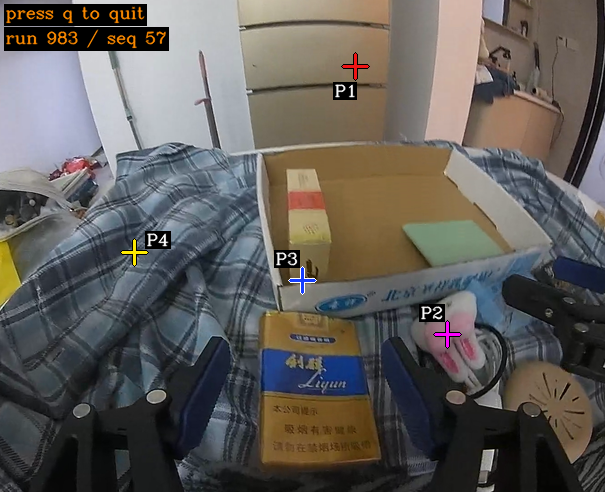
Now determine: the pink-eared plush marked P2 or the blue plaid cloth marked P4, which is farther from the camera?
blue plaid cloth
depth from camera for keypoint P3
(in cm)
16.3
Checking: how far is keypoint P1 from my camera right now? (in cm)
83.1
